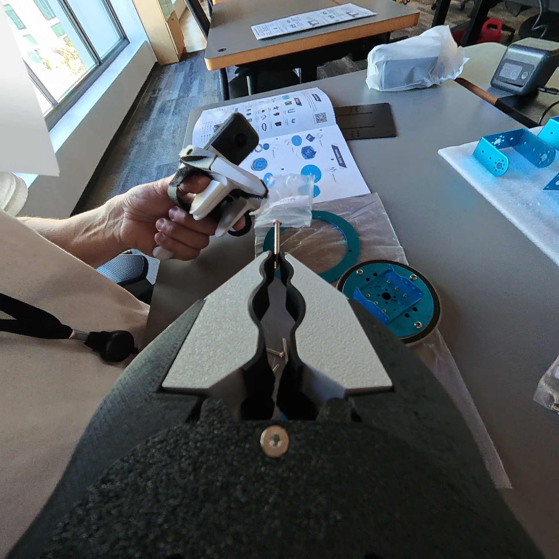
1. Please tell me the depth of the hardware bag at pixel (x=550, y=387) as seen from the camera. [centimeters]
18.2 cm.
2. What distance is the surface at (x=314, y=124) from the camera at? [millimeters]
451 mm.
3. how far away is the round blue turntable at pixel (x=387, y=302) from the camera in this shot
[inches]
8.7 in.
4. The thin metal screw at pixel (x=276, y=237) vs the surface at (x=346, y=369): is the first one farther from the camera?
Yes.
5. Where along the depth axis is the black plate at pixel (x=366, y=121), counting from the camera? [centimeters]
44.4 cm.
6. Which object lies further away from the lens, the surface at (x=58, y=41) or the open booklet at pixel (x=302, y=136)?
The surface at (x=58, y=41).
